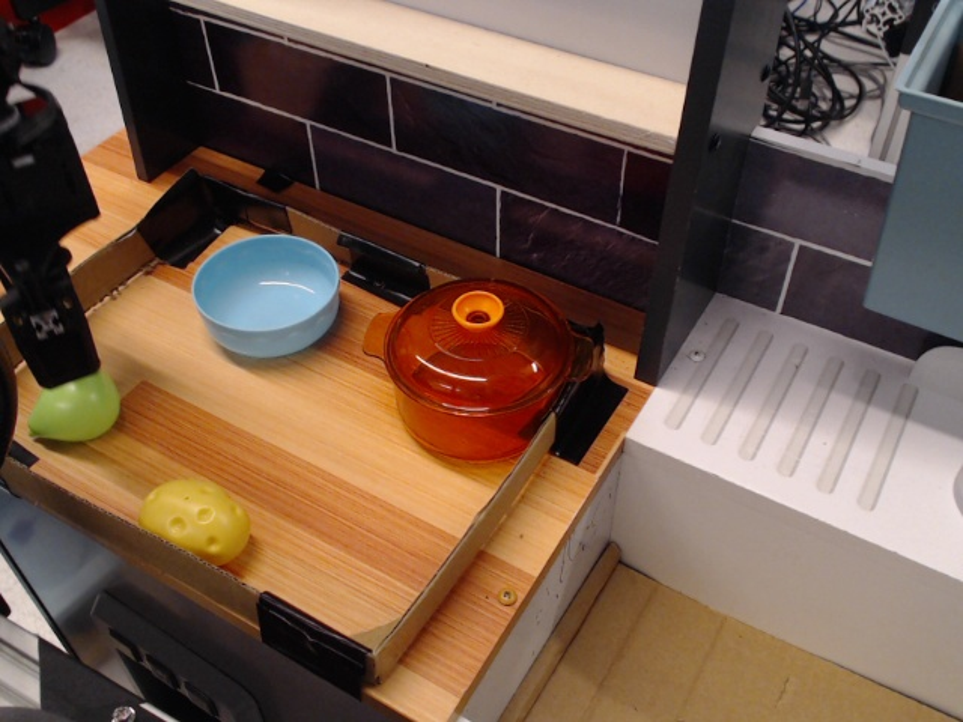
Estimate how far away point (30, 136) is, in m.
0.359
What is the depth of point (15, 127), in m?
0.355
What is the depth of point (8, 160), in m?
0.360
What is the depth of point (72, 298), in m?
0.374
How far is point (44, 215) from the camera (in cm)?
37.8
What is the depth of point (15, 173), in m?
0.364
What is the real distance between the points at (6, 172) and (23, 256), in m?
0.034
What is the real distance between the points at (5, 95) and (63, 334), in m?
0.099
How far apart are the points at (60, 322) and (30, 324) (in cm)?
1.2
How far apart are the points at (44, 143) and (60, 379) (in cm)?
10.2
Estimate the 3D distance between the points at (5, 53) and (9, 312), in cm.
10.0
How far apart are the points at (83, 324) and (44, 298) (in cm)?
2.2
